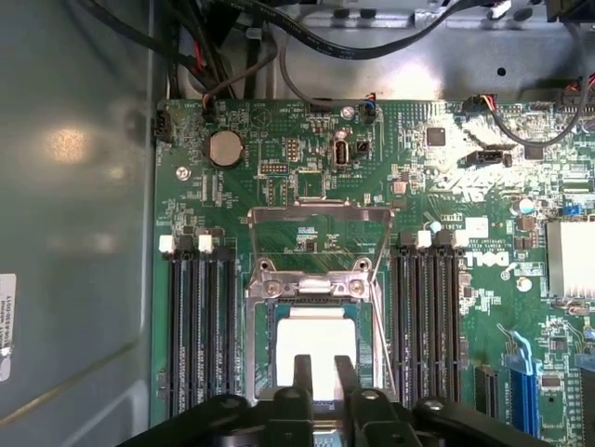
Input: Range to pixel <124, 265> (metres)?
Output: about 0.179 metres
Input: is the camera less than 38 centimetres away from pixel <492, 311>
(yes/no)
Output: yes
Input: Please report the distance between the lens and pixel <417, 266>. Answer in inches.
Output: about 8.1 inches
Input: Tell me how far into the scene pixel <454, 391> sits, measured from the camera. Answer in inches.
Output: about 8.0 inches
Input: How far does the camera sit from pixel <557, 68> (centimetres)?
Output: about 23.1 centimetres
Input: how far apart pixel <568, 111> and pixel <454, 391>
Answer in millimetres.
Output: about 176 millimetres
